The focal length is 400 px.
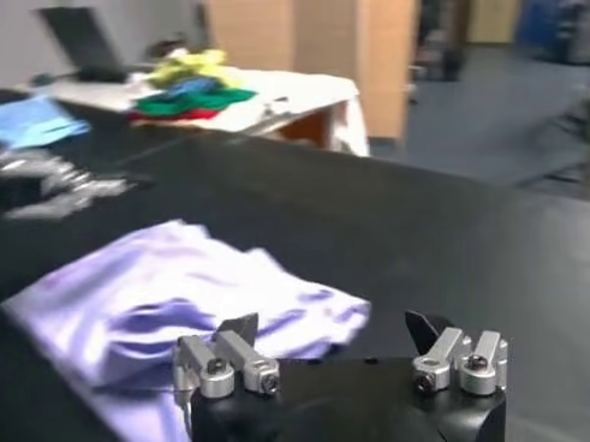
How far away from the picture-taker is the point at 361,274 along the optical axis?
419 mm

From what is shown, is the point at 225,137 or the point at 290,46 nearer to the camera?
the point at 225,137

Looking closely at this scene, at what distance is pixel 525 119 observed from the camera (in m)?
3.172

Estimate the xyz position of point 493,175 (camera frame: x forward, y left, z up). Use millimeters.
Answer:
(2347, -1211, 275)

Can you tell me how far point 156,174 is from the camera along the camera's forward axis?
703 millimetres

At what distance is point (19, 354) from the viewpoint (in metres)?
0.359

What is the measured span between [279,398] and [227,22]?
2.551 m

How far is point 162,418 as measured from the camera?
0.275m

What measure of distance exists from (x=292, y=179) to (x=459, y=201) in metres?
0.256

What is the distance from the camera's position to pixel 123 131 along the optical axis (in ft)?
3.140

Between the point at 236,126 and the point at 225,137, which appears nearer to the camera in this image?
the point at 225,137

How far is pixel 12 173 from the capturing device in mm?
296

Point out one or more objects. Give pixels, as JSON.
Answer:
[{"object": "shirt", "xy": [170, 300]}]

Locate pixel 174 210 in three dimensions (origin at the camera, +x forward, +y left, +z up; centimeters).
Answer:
(58.0, 17.2, 1.5)

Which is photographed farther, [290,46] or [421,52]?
[421,52]

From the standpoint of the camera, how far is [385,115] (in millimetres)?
2648

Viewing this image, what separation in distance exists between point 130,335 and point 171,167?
0.501 meters

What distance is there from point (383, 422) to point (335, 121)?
127.4 cm
